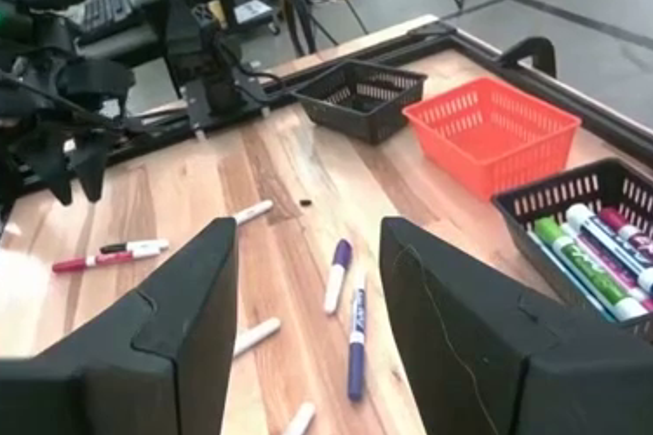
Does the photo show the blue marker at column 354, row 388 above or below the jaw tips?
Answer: In the photo, the blue marker at column 354, row 388 is below the jaw tips.
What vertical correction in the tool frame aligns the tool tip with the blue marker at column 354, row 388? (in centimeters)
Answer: You'd move 25.7 cm down.
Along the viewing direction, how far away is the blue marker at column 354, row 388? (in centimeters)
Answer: It's 40.7 cm away.
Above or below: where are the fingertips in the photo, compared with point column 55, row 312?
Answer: The fingertips appear above point column 55, row 312 in the photo.
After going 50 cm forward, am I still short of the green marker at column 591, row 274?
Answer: no
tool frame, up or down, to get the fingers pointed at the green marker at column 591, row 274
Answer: You'd move down.
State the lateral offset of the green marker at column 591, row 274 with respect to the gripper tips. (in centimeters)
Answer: 23.6 cm right, roughly.
